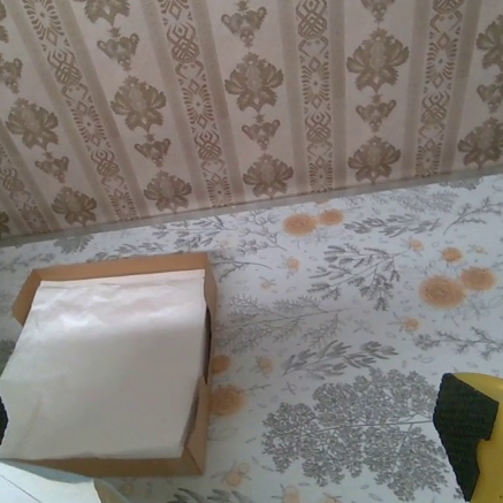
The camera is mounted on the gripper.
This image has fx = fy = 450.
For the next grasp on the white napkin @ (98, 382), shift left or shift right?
Left for the white napkin @ (98, 382).
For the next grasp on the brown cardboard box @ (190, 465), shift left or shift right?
Left for the brown cardboard box @ (190, 465).
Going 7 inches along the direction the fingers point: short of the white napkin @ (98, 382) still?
Yes.
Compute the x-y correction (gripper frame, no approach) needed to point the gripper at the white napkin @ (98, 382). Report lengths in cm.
Shift 10.5 centimeters left and 22.7 centimeters down.
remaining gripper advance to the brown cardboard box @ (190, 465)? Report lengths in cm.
Around 17.3 centimeters forward.
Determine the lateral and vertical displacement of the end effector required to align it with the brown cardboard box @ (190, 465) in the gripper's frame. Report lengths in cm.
It's 1.9 centimeters left and 25.2 centimeters down.
